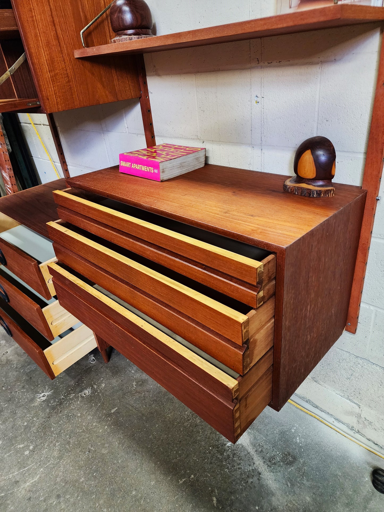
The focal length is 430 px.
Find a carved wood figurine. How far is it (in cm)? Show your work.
Pixel: (313, 169)
Edge pixels: (306, 195), (322, 136)
Size in pixels = √((322 − 306)² + (195 − 136)²) = 61 px
Physical size ≈ 15.0 cm
Depth = focal length × physical size ÷ size in pixels = 430 × 15.0 ÷ 61 = 105.7 cm
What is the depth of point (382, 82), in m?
1.020
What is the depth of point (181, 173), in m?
1.364
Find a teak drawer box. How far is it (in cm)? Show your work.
Pixel: (165, 285)
Edge pixels: (48, 225), (257, 331)
Size in pixels = √((257 − 48)² + (331 − 225)²) = 234 px
Physical size ≈ 56.7 cm
Depth = focal length × physical size ÷ size in pixels = 430 × 56.7 ÷ 234 = 104.2 cm
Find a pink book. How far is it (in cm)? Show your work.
Pixel: (161, 161)
Edge pixels: (119, 165), (205, 157)
Size in pixels = √((205 − 119)² + (165 − 157)²) = 86 px
Physical size ≈ 27.1 cm
Depth = focal length × physical size ÷ size in pixels = 430 × 27.1 ÷ 86 = 135.5 cm
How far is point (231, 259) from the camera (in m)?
0.862
